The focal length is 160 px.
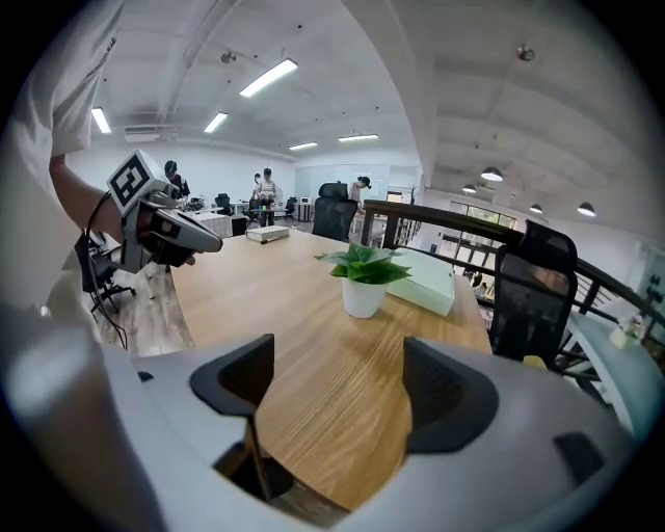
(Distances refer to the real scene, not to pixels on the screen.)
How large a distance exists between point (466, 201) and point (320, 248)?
774.2cm

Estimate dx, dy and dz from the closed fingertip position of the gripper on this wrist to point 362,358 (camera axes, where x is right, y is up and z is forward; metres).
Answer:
(0.046, -0.109, 0.131)

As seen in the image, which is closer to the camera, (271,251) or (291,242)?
(271,251)

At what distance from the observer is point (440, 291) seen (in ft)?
1.171

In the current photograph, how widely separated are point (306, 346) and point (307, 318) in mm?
73

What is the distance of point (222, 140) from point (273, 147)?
79.15 inches

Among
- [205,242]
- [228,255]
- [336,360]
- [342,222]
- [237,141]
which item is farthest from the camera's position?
[237,141]

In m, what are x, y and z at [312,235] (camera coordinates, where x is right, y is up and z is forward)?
(-0.174, 0.180, 1.015)

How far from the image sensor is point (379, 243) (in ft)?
11.078

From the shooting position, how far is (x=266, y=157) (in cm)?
534.4

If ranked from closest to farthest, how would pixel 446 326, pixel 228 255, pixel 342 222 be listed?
pixel 446 326 < pixel 228 255 < pixel 342 222

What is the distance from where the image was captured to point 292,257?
0.633 metres

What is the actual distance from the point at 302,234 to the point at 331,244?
0.275 m

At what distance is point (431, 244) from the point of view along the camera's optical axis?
22.809ft

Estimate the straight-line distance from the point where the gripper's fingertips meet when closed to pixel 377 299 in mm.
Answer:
231

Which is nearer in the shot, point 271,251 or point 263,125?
point 271,251

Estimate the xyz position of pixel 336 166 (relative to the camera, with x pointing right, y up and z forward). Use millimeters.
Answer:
(-95, 3578, 5307)

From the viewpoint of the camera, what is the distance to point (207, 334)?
0.229m

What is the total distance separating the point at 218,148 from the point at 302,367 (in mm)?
6631

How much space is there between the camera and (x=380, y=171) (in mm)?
4782

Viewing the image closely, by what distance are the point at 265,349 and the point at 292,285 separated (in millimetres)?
373

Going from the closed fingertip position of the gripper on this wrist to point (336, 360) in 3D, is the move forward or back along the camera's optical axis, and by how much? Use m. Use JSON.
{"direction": "forward", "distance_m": 0.126}

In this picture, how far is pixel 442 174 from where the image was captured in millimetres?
5376

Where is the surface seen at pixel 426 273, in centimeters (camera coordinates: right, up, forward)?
(27.1, -3.5, 44.5)

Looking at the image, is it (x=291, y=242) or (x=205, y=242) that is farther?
(x=291, y=242)

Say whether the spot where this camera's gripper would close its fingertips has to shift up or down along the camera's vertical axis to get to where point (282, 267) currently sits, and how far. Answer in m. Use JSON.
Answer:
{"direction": "up", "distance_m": 0.035}

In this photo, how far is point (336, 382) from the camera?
0.638 feet
